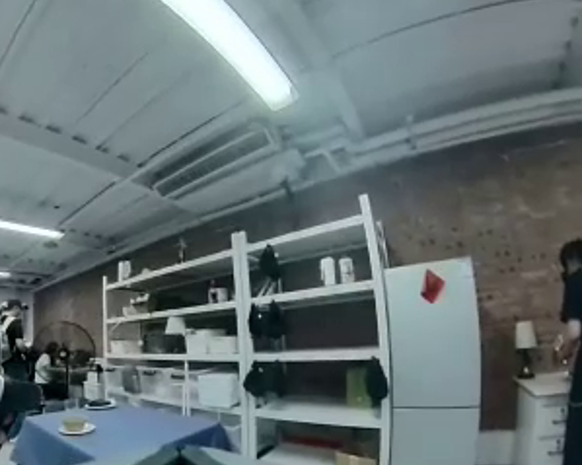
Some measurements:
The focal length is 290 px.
Work out how far point [275, 207] is from the camera's viewpoint. Report lengths in metres. Answer: Approx. 3.2 metres.
Which of point [355, 372] and point [45, 296] is the camera farther from? Answer: Point [45, 296].
Estimate the camera's range to point [242, 403]. Report lengths in metres. Answer: Approx. 2.0 metres.
What depth would a depth sensor at the camera report for point [267, 362] (metres)? Answer: Approx. 2.1 metres.
I'd like to know which is nearer the camera: point [347, 432] or point [320, 117]. Answer: Point [347, 432].
I need the actual distance from point [267, 362] to point [347, 432], not the on-screen one. Report lengths in metres. Answer: Approx. 0.9 metres.
